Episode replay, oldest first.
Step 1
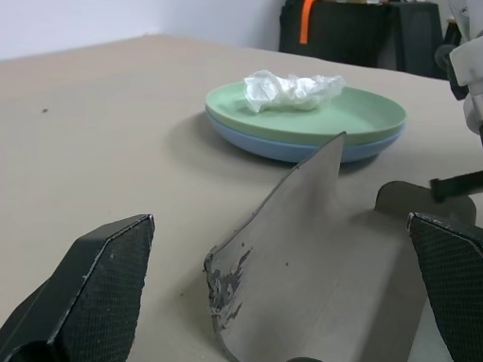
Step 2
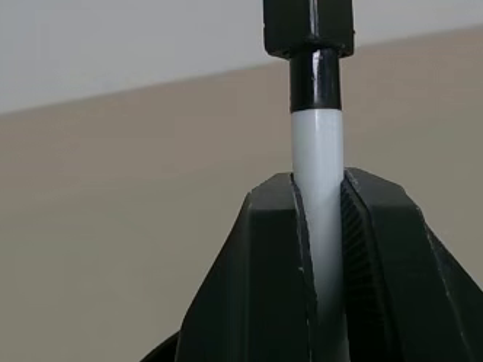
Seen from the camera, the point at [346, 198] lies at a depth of 0.086 meters.
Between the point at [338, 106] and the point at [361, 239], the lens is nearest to the point at [361, 239].
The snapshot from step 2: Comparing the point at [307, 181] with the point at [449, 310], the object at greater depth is the point at [307, 181].
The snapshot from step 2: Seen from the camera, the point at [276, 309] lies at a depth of 0.063 meters.
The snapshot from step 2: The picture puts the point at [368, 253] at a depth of 0.070 meters.
